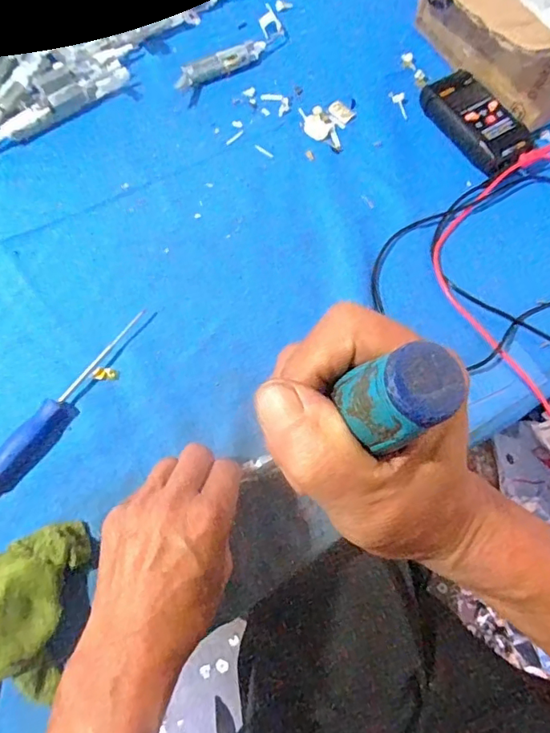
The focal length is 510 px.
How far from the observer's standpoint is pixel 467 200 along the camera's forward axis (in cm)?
48.3

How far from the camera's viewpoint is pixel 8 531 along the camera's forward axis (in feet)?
1.21

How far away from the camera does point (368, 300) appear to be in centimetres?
44.2

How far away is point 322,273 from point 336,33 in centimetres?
30.9

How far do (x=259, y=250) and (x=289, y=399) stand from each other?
0.31 m

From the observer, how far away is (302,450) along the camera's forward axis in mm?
170

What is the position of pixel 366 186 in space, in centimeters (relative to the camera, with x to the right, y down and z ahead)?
(8.7, -17.1, 48.6)

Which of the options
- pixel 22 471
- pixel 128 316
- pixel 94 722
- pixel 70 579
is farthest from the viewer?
pixel 128 316

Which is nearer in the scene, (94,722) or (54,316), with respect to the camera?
(94,722)

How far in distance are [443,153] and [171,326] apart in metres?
0.32

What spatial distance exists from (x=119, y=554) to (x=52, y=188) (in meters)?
0.35

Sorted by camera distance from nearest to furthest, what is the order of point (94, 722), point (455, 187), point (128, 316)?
point (94, 722) < point (128, 316) < point (455, 187)

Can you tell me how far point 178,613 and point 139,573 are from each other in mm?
31

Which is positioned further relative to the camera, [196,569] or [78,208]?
[78,208]

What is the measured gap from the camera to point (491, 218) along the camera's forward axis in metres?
0.48

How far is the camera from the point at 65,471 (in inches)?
15.23

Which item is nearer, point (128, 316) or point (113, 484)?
point (113, 484)

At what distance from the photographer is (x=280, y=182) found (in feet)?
1.60

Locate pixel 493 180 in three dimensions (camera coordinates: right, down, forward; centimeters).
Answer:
(20.8, -17.7, 48.8)

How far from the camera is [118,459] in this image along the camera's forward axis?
1.290ft

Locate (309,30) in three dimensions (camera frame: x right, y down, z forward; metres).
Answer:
(0.037, -0.369, 0.563)

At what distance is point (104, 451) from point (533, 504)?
0.81 m

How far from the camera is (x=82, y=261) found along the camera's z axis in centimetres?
45.3
